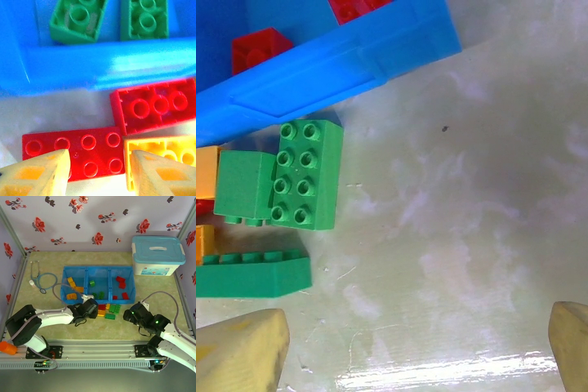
Could you estimate how far the flat green brick at (305,175) is from the camera?
[A] 7.3 in
[B] 4.3 in
[C] 12.5 in
[D] 2.5 in
=> [A] 7.3 in
If I'm looking through this camera, how far away is the low green brick at (251,273)?
[A] 4.9 in
[B] 7.1 in
[C] 3.4 in
[D] 2.4 in
=> [B] 7.1 in
I need to know which of pixel (353,62) and pixel (408,166) is farther from the camera.
[A] pixel (353,62)
[B] pixel (408,166)
=> [B] pixel (408,166)
Less than 2.2 in from the camera: is that where pixel (364,40) is?
[A] No
[B] Yes
=> [A] No
Say the depth of pixel (359,13).
[A] 13.1 in
[B] 3.7 in
[C] 7.0 in
=> [C] 7.0 in
Q: distance between pixel (380,173) and pixel (364,40)?
[A] 1.9 in
[B] 0.7 in
[C] 1.2 in
[D] 3.0 in
=> [D] 3.0 in
What's the depth of pixel (252,105) in this frame?
[A] 25.8 in
[B] 6.7 in
[C] 13.1 in
=> [B] 6.7 in
